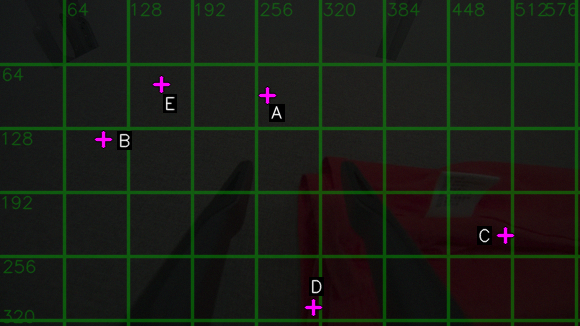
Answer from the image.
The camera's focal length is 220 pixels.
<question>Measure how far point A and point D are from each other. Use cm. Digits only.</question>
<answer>19.0</answer>
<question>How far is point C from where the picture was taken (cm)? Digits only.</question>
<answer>13.9</answer>
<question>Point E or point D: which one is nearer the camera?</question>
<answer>point D</answer>
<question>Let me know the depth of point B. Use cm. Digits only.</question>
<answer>17.3</answer>
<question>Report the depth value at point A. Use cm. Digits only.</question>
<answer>23.4</answer>
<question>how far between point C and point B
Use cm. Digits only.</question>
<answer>30.3</answer>
